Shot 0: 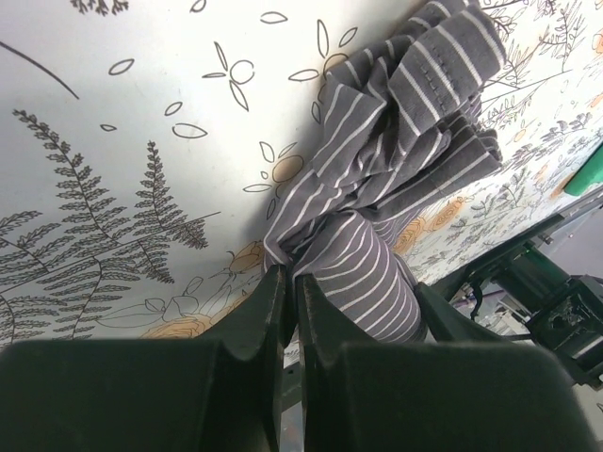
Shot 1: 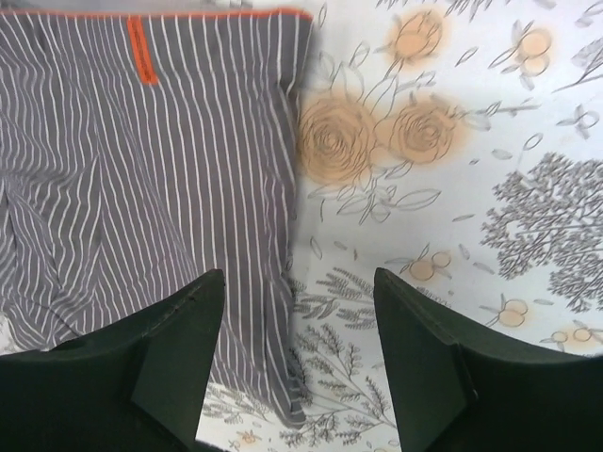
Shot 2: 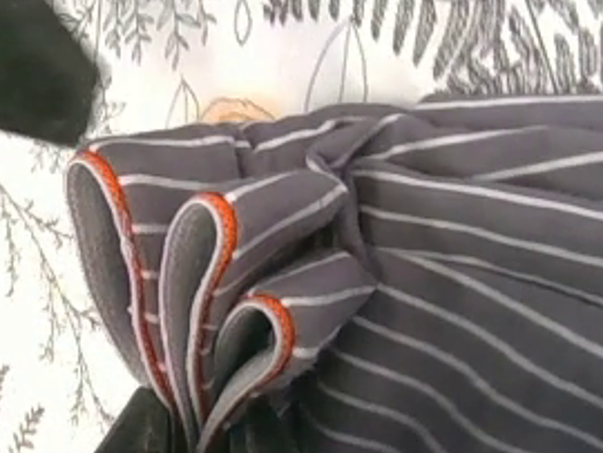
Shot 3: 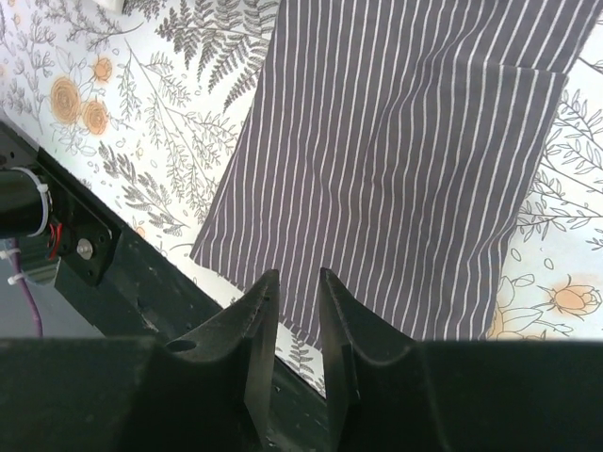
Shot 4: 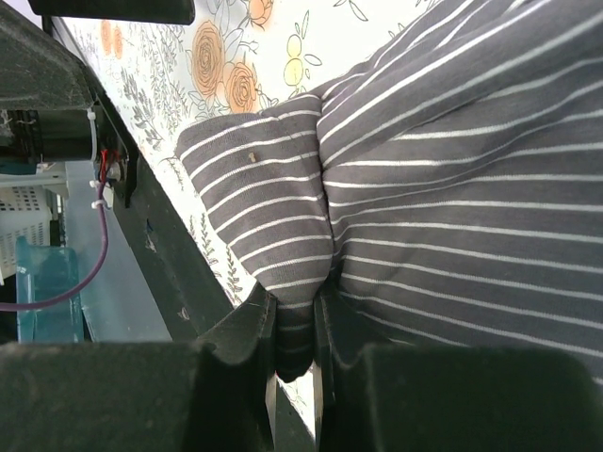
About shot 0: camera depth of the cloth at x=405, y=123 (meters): 0.10
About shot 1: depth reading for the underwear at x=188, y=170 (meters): 0.21
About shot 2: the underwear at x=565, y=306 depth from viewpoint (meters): 0.13
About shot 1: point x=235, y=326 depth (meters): 0.23
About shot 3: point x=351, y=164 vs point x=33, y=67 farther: point x=33, y=67
